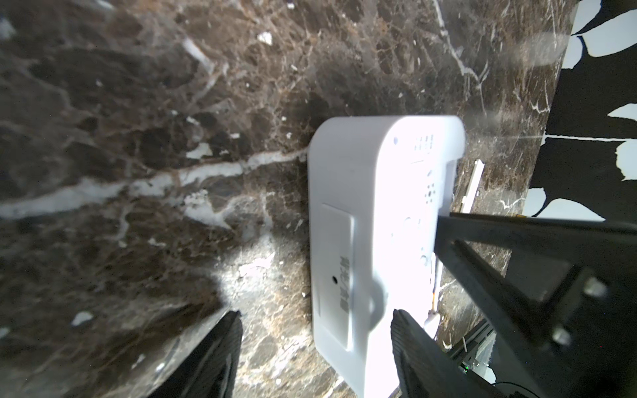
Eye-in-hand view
the white alarm distance from fingertips	6.8 centimetres
